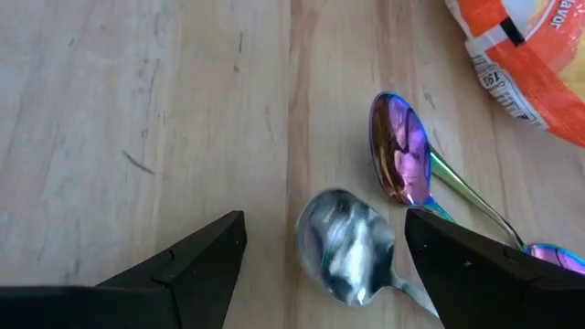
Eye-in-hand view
1. Could you work out the distance between the iridescent spoon at <399, 159> and the surface at <424, 26>, in inches? No need to be exact. Leave out the unit.
3
2. Order the surface at <175, 39> and the surface at <81, 260> by distance to the camera: which is closest?
surface at <81, 260>
3. By what amount is the surface at <251, 47> deeper than the surface at <434, 285>, in inches? No need to be exact. Leave out the unit.
1
4. How much distance separates the camera from the surface at <424, 26>, in inches? No need to be exact. Leave out the unit.
6
5. Tell me the distance between the camera and the iridescent spoon at <399, 159>. Report lengths in inches. No need to be exact. Leave out the unit.
4
6. Give an estimate of the distance between the surface at <146, 117> and the surface at <251, 47>. Report lengths in inches. No need to be exact. Leave out the unit.
2
7. Camera-to-surface at <146, 117> range, in inches? No need to be exact. Leave out the unit.
4
8. Is the surface at <20, 78> more distant from the camera than 5 inches? Reply YES or NO.
NO
